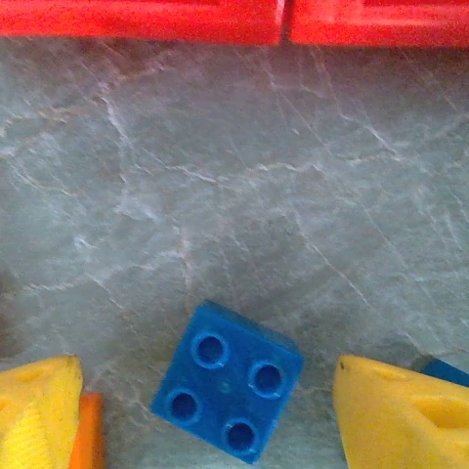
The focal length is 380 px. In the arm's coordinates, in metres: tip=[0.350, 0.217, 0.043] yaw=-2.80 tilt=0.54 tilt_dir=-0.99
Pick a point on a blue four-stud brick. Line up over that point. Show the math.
Blue four-stud brick: pixel (228, 391)
Going straight down, the gripper lands at: (211, 369)
Error right in the image ≈ 0.004 m
Error up in the image ≈ -0.006 m
Image right, in the arm's axes = (cos(yaw), sin(yaw)) = (cos(-2.80), sin(-2.80)) = (-0.942, -0.335)
Image up, in the arm's axes = (-sin(yaw), cos(yaw)) = (0.335, -0.942)
Move = error right * image right + error up * image up = 0.004 * (-0.942, -0.335) + (-0.006) * (0.335, -0.942) = (-0.006, 0.004) m
Goal = tip + move = (0.350, 0.217) + (-0.006, 0.004) = (0.344, 0.221) m
Distance to move = sqrt((-0.006)^2 + 0.004^2) = 0.007 m
Lined up before the move (within 0.02 m)? 0.007 < 0.02, so yes
